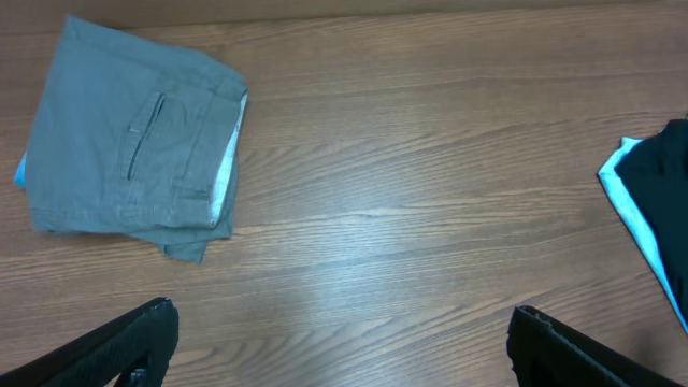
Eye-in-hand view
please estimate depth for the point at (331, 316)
The camera is 19.7 inches from the point at (331, 316).

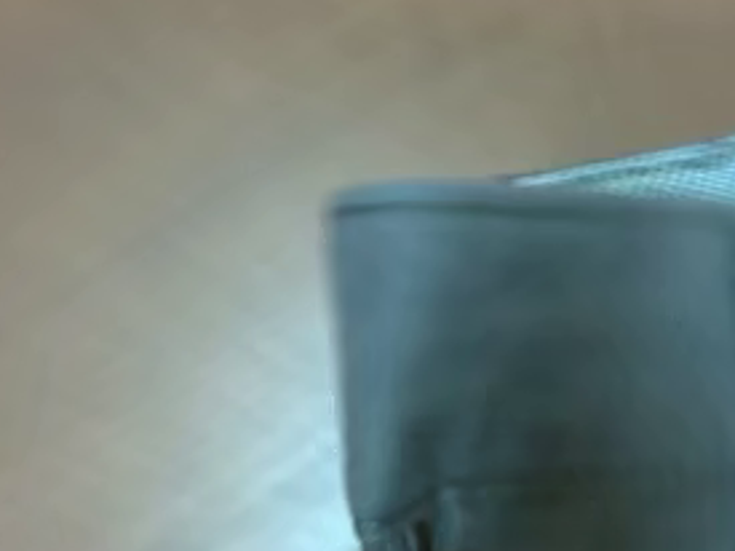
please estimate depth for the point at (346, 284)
The camera is 10.2 inches from the point at (346, 284).

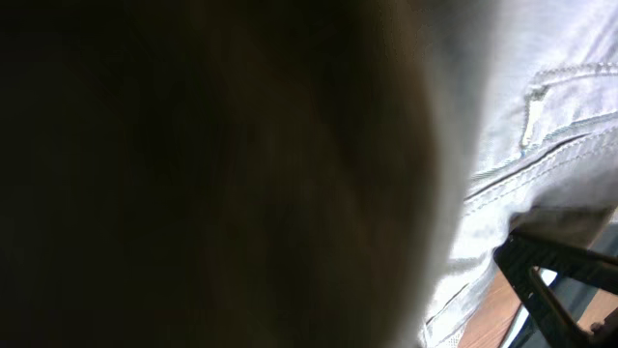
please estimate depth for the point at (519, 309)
The camera is 13.2 inches from the point at (519, 309).

